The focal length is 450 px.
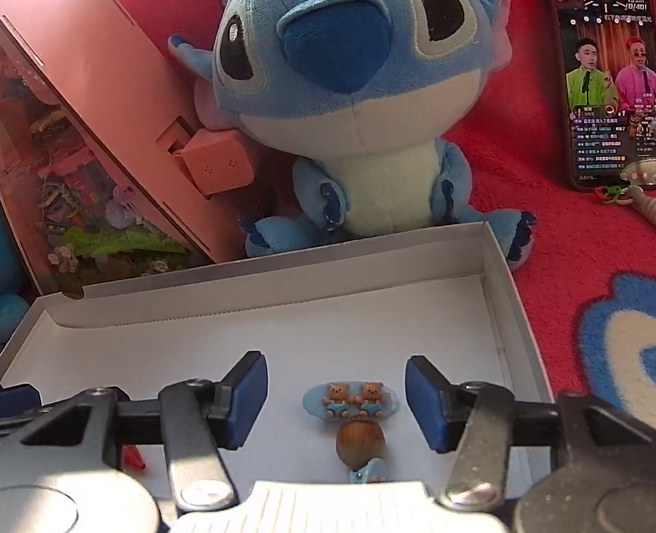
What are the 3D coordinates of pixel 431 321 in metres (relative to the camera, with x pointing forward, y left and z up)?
(0.215, -0.050, -0.026)

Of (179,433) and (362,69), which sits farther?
(362,69)

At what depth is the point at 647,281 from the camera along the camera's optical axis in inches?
7.66

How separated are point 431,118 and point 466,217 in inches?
2.10

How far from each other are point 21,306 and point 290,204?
23.9 centimetres

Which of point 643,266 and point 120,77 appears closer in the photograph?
point 643,266

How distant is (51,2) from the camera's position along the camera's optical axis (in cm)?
19.8

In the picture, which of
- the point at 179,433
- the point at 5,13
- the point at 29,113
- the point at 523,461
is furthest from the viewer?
the point at 29,113

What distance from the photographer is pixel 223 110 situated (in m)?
0.226

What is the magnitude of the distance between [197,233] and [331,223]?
0.083 m

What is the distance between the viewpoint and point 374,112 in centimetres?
19.2

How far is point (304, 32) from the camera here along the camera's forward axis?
0.168 meters

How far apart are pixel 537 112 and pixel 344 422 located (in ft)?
0.754

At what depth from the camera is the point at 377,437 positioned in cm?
16.5

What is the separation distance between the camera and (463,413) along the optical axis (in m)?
0.087

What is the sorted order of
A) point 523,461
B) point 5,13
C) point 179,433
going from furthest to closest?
point 5,13
point 523,461
point 179,433

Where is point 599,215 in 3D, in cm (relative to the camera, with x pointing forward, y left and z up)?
(24.5, -16.7, 3.1)

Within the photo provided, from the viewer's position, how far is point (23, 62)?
18.3 cm

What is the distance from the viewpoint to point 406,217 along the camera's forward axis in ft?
0.736

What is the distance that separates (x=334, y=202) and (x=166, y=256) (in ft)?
0.378

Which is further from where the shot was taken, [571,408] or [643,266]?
[643,266]

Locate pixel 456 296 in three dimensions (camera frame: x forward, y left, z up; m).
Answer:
(0.223, -0.064, -0.015)

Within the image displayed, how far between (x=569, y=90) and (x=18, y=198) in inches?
14.79
